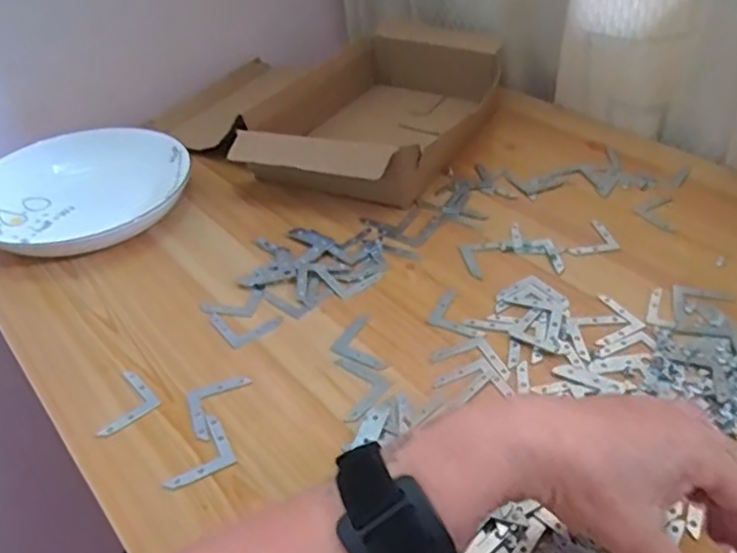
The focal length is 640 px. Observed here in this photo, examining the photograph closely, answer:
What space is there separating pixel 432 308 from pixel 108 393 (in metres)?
0.248

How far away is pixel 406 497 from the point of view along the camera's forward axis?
0.810 feet

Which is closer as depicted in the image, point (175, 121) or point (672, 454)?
point (672, 454)

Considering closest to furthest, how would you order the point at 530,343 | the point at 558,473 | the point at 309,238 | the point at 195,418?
the point at 558,473 < the point at 195,418 < the point at 530,343 < the point at 309,238

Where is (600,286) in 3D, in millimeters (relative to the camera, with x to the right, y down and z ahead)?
(180, 8, 500)

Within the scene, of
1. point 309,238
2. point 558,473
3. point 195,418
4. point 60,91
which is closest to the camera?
point 558,473

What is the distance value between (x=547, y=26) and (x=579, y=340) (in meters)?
0.504

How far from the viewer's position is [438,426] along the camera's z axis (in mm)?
268

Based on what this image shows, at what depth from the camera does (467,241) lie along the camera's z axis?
56.0 centimetres

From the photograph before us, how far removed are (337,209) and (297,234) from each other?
5.6cm

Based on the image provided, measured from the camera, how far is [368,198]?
58.9cm

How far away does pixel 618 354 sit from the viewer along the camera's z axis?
0.441m

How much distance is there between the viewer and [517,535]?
0.336m

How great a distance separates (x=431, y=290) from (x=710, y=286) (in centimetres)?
21.3

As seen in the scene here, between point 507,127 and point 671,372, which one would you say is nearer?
point 671,372

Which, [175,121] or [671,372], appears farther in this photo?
[175,121]

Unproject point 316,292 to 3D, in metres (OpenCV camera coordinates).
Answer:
(-0.041, 0.013, 0.510)

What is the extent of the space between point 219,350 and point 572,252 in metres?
0.296

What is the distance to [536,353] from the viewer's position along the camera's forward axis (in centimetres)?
44.6

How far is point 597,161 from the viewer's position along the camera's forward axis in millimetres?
659

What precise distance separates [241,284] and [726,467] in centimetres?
36.5

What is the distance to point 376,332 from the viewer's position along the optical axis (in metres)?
0.471

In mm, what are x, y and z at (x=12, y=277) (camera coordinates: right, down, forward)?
(-295, 1, 534)
